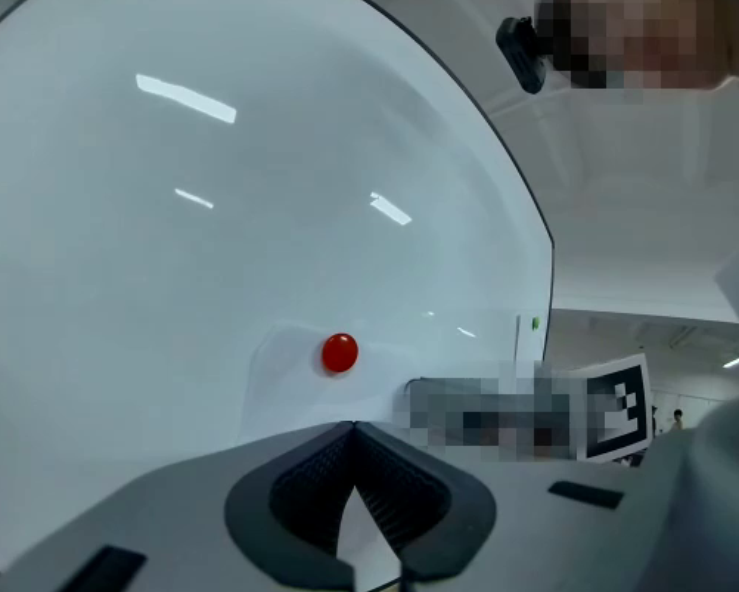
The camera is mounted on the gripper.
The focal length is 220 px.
Guess how far the spot at (481, 217) is from the lens.
30.1 cm
Guess how far the spot at (347, 238) is from the lens.
17.2 cm
Guess how far the spot at (205, 338) is from the lens.
11.3 cm
Guess how far the spot at (316, 400) is from the lens.
15.4 cm
Guess how far the spot at (289, 276) is from the lens.
14.5 cm
